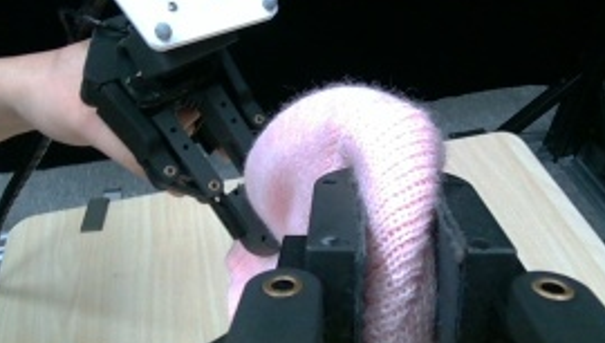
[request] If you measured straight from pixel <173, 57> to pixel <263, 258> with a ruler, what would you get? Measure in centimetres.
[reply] Looks like 10.8 centimetres.
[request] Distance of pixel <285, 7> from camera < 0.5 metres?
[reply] no
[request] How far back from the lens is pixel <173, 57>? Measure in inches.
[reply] Roughly 8.3 inches.
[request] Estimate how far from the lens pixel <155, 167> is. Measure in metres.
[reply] The camera is 0.235 metres from pixel <155, 167>.
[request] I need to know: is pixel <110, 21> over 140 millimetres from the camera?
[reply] yes
